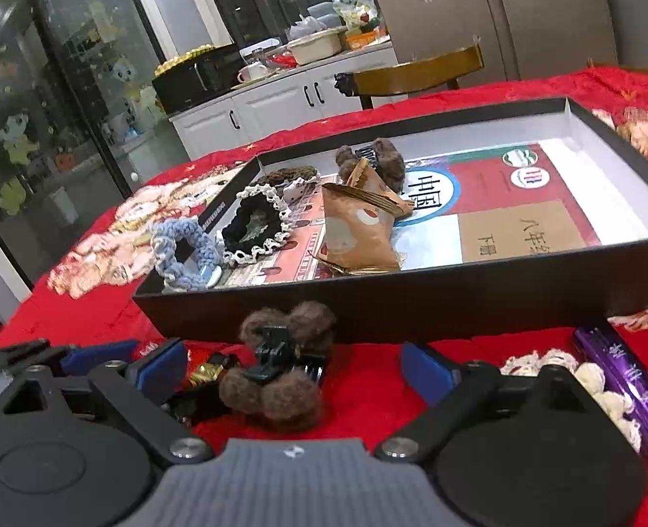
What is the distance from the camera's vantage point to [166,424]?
0.205ft

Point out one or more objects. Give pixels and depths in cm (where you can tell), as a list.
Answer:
- box (445, 301): 14.4 cm
- purple lighter (630, 390)
- brown fuzzy hair clip (282, 370): 12.9 cm
- white lace scrunchie (591, 380)

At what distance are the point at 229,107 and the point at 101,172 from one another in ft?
2.603

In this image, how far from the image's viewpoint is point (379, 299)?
152 mm

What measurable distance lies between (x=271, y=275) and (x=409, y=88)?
0.971 metres

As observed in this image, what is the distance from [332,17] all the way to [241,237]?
188.3 centimetres

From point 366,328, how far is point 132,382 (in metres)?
0.109

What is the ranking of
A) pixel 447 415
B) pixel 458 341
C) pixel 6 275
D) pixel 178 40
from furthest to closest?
1. pixel 178 40
2. pixel 6 275
3. pixel 458 341
4. pixel 447 415

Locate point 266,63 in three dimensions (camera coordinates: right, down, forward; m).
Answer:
(-0.306, -1.111, 1.784)

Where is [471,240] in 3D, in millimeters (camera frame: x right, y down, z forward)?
(87, -13, 201)

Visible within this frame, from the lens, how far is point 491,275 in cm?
13.1

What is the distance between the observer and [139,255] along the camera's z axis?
1.193ft

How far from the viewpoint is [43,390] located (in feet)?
0.207

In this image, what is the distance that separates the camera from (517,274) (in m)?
0.127

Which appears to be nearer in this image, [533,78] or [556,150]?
[556,150]

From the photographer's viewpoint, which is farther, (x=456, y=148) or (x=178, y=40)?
(x=178, y=40)

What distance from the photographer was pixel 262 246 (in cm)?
26.6

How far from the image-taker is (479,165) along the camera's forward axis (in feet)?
0.873
